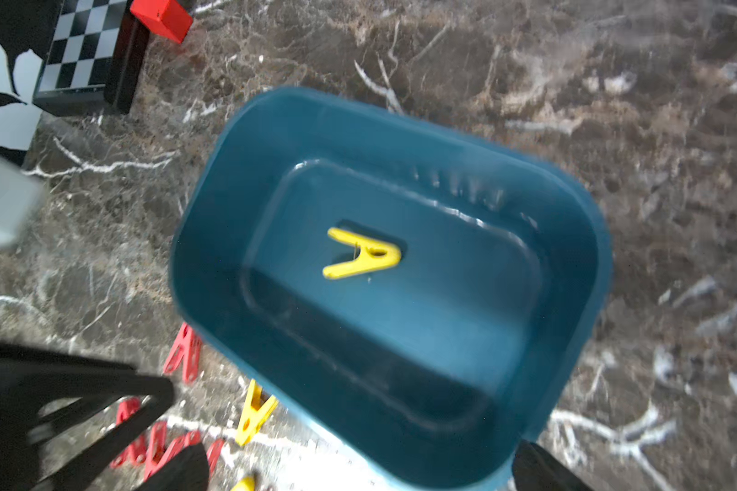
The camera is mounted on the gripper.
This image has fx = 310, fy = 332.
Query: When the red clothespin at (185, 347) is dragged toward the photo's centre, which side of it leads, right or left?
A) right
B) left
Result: A
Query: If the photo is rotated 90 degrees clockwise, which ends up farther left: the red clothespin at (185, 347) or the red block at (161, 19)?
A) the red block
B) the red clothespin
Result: B
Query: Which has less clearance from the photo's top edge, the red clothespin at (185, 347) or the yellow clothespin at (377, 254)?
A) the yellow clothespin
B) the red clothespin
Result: A
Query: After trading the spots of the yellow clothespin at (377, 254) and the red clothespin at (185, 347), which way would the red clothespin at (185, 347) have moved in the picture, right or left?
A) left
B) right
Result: B
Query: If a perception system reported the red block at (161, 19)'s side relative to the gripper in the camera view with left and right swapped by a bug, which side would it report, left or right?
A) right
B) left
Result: A
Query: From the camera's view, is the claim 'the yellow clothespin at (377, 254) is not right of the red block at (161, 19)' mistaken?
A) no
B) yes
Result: B
